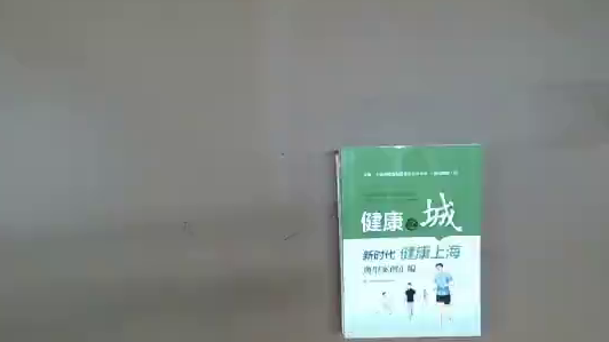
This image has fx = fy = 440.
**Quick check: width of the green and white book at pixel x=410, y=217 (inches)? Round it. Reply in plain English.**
Probably around 7 inches.

